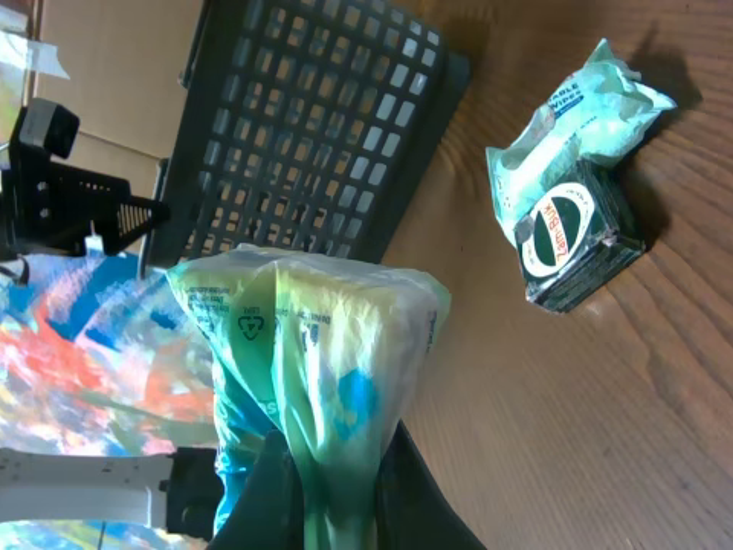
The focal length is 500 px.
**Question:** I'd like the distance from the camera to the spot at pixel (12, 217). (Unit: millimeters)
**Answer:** 351

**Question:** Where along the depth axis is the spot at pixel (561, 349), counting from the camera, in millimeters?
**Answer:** 288

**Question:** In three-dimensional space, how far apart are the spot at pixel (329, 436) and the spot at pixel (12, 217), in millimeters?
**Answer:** 389

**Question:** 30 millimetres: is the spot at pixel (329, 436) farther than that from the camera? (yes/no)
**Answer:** Yes

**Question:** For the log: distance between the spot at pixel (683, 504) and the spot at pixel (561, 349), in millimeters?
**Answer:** 100

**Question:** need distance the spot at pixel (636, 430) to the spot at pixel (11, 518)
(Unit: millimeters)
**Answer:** 558

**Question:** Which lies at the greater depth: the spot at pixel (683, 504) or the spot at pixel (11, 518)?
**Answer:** spot at pixel (11, 518)

